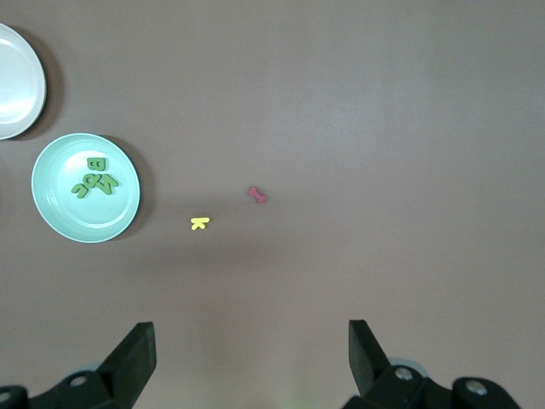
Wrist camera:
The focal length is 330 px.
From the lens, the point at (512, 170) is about 58.1 cm away.
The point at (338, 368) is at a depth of 66.0 cm.
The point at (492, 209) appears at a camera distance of 59.4 cm.
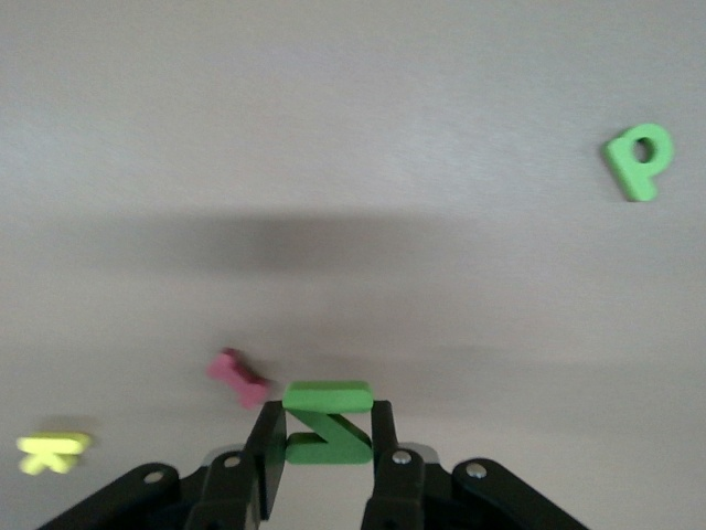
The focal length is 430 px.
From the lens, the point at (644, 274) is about 20.4 cm away.
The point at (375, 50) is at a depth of 19.5 cm.
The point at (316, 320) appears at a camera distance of 21.9 cm.
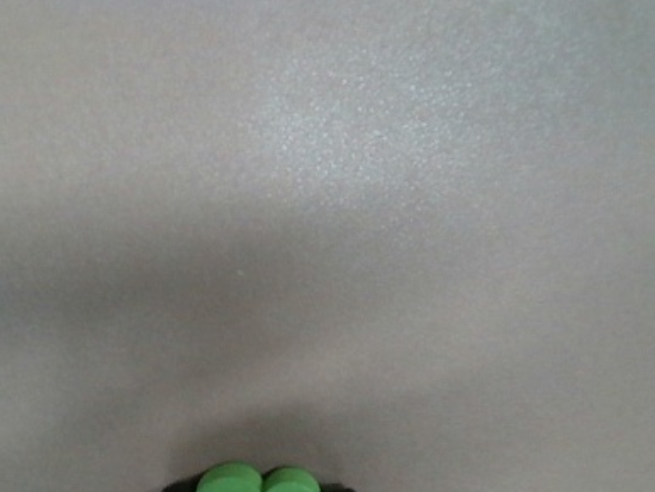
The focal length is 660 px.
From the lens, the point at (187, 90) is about 14.4 cm away.
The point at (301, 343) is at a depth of 15.1 cm.
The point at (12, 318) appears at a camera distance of 14.2 cm.
